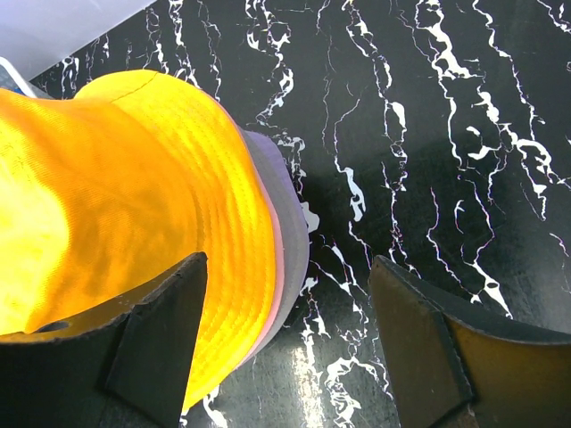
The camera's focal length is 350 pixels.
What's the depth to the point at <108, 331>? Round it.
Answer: The point at <108, 331> sits about 3 inches away.
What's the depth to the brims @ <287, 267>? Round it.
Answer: The brims @ <287, 267> sits about 9 inches away.
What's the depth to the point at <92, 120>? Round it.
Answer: The point at <92, 120> sits about 6 inches away.
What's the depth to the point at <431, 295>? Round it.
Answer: The point at <431, 295> sits about 4 inches away.
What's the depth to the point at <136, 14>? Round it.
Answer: The point at <136, 14> sits about 19 inches away.
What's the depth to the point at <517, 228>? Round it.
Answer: The point at <517, 228> sits about 11 inches away.
